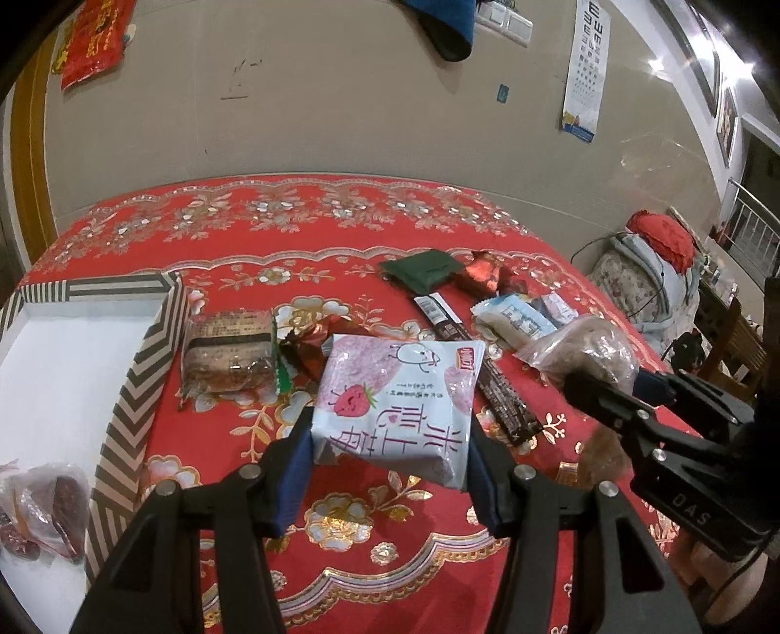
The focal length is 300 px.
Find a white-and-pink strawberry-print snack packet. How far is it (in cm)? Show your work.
Position in the image: (394, 404)
Edges: (318, 393), (471, 415)
Size in the image = √((471 - 318)² + (415 - 393)²) = 155 px
Real size ≈ 5.7 cm
Depth = focal length × real size / size in the image = 300 × 5.7 / 155 = 11.0 cm
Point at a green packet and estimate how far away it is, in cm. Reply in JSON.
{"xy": [423, 271], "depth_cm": 26.8}
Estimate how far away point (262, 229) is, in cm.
29.8
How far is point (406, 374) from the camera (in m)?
0.111
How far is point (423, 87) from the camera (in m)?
0.442
